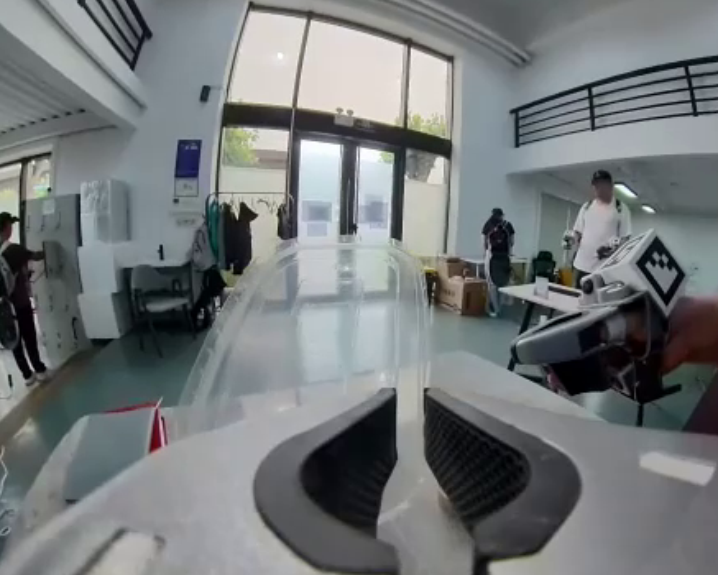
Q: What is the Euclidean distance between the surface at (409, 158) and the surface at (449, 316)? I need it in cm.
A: My estimate is 259 centimeters.
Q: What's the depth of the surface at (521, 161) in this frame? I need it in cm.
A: The depth is 359 centimeters.
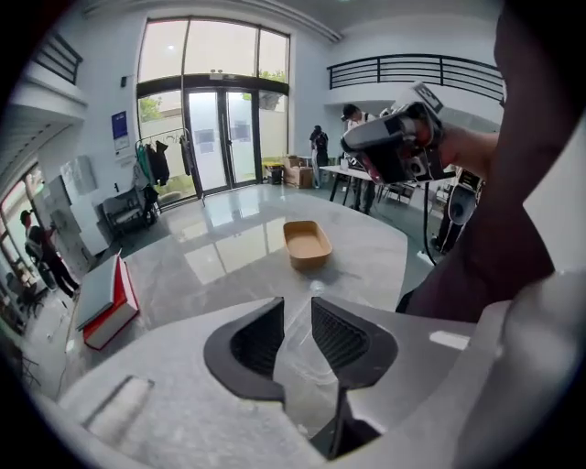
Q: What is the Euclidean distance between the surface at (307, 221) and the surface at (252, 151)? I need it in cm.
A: My estimate is 361 centimeters.
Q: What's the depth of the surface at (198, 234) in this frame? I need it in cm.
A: The depth is 45 centimeters.
